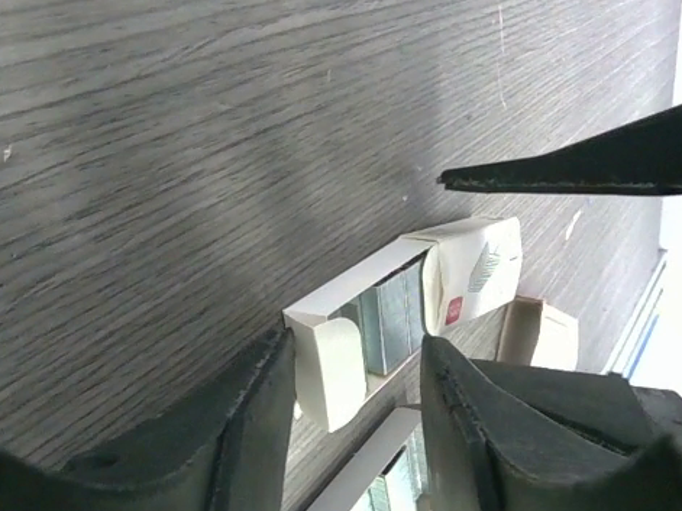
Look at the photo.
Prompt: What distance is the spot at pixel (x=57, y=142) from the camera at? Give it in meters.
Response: Somewhere near 0.101 m.

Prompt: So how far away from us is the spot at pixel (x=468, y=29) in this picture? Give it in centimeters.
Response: Its depth is about 20.9 cm.

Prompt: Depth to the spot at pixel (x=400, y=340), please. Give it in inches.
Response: The depth is 6.7 in.

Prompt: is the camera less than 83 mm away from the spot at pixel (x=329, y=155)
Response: No

